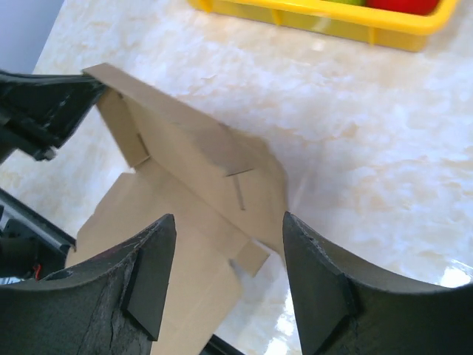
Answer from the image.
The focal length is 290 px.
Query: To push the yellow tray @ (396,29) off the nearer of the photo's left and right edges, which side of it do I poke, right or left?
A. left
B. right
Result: A
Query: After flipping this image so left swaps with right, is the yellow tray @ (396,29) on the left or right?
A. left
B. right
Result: A
